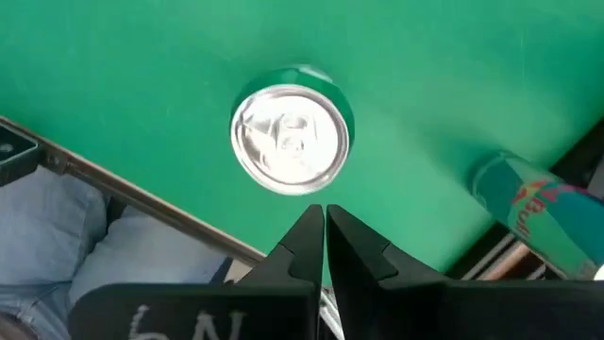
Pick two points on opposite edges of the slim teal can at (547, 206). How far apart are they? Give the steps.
Actual size ≈ 4.7 cm
Endpoints: (520, 238), (568, 184)
Size in pixels = √((568 - 520)² + (238 - 184)²) = 72 px
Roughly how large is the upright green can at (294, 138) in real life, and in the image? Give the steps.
Actual size ≈ 6.3 cm
Endpoints: (275, 71), (310, 192)
Size in pixels = √((310 - 275)² + (192 - 71)²) = 126 px
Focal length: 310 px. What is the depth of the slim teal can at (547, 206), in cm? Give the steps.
Distance = focal length × actual size / size in pixels = 310 × 4.7 / 72 = 20.2 cm
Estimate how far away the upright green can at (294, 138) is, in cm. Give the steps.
Distance = focal length × actual size / size in pixels = 310 × 6.3 / 126 = 15.5 cm
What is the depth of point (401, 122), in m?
0.267
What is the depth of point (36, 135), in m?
0.278
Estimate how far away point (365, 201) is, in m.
0.297
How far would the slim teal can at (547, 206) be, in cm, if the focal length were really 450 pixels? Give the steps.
Distance = focal length × actual size / size in pixels = 450 × 4.7 / 72 = 29.4 cm
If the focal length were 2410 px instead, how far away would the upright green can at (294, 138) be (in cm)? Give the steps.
Distance = focal length × actual size / size in pixels = 2410 × 6.3 / 126 = 120.5 cm
